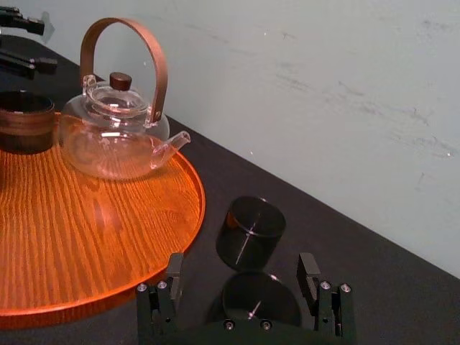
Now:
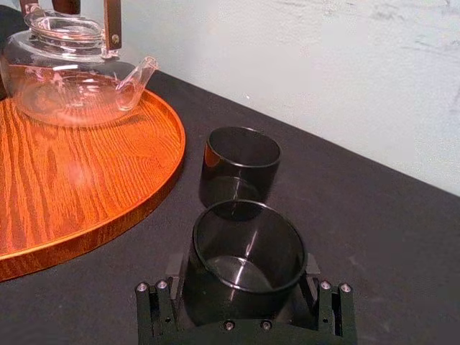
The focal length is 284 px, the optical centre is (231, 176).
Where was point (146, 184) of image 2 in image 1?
[175, 238]
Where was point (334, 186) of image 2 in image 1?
[323, 244]
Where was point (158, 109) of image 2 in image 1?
[179, 164]
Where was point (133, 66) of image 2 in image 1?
[168, 135]
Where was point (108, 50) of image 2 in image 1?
[150, 122]
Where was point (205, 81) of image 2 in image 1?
[216, 135]
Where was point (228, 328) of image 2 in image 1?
on the gripper
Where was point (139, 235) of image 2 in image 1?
hidden
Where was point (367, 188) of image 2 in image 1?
[349, 247]
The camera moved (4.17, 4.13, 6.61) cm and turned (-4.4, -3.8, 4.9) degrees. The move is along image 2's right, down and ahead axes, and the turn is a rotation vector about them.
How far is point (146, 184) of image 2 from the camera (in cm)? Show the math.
In image 1: (175, 238)
Lens distortion: small
Without the rotation = (175, 238) rotated by (4.4, 3.8, -4.9) degrees = (199, 219)
Parallax in x = 199 − 146 = 53 px
Pixels from centre = 199 − 231 = -32 px
Depth = (focal length × move right − pixels from centre × move ahead) / parallax = (284 × 4.17 − (-32) × 6.61) / 53 = (1184.28 − (-211.52)) / 53 = 1395.8 / 53 = 26.3 cm
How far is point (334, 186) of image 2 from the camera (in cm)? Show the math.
In image 1: (323, 244)
Lens distortion: small
Without the rotation = (323, 244) rotated by (4.4, 3.8, -4.9) degrees = (347, 214)
Parallax in y = 214 − 186 = 28 px
Pixels from centre = 214 − 176 = 38 px
Depth = (focal length × move down − pixels from centre × move ahead) / parallax = (284 × 4.13 − 38 × 6.61) / 28 = (1172.92 − 251.18) / 28 = 921.74 / 28 = 32.9 cm
